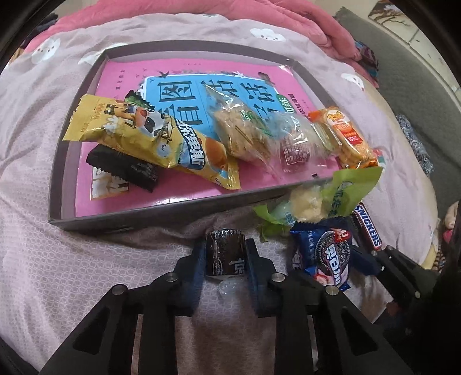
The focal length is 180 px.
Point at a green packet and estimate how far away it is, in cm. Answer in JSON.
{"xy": [345, 190], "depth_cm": 11.6}
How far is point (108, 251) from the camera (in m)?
0.084
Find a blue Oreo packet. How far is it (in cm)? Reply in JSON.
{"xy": [328, 254], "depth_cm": 11.0}
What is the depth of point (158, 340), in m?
0.042
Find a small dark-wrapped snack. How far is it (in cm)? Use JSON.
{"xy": [225, 254], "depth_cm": 10.5}
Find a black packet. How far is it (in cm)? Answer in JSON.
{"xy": [124, 170], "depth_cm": 9.9}
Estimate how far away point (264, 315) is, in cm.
6.4
